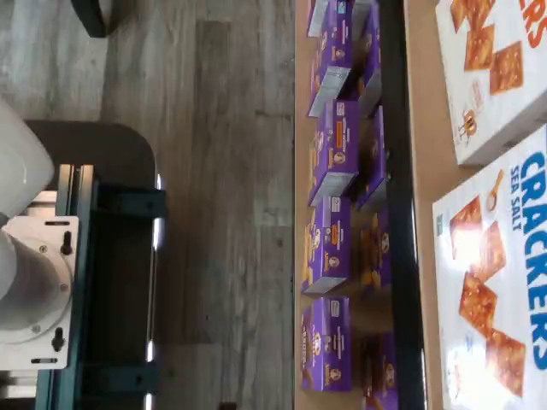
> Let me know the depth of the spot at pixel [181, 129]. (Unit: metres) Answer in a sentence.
The camera is 1.152 meters from the spot at pixel [181, 129].
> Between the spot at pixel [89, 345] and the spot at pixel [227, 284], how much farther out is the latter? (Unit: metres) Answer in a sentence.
That's about 0.371 meters.
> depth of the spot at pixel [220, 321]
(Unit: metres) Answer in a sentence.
Its depth is about 1.040 meters.
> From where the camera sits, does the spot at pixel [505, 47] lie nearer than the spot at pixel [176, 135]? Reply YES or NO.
YES
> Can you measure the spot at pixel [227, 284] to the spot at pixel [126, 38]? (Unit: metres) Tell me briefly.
Close to 0.619 meters.
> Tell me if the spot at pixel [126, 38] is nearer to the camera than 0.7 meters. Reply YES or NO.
NO
